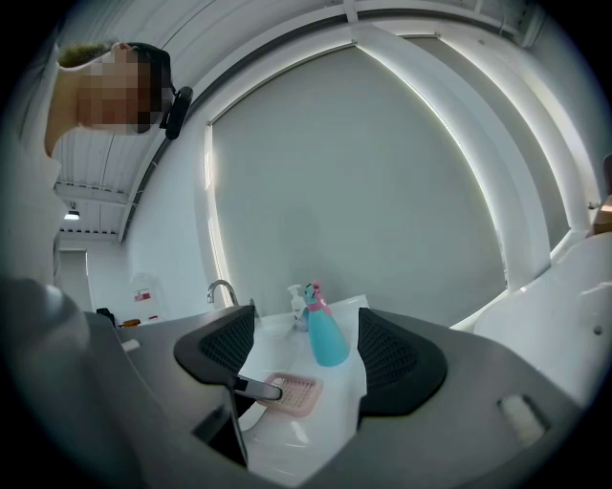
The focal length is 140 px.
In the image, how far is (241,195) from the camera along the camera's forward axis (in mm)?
842

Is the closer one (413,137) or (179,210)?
(413,137)

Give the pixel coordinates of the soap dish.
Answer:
(295, 393)

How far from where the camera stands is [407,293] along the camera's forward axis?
53.4 centimetres

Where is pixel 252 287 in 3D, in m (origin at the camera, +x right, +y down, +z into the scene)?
(-0.317, 0.281, 0.783)

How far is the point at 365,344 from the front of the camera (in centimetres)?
7.4

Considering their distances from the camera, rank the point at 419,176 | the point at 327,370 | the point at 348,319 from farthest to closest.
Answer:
the point at 419,176
the point at 348,319
the point at 327,370

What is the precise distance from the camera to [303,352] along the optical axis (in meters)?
0.334

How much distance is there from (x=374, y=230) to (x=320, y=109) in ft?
2.612

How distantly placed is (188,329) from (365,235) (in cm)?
64.3

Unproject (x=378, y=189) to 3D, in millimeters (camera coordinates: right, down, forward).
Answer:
(319, -227, 597)

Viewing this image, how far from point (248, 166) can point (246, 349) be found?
1004 mm

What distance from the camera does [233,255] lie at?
0.838 metres

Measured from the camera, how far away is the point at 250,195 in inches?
32.28

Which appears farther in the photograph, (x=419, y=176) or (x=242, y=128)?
(x=242, y=128)

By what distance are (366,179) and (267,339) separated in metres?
0.788

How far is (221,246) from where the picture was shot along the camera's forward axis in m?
0.865

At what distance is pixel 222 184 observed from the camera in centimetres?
91.1
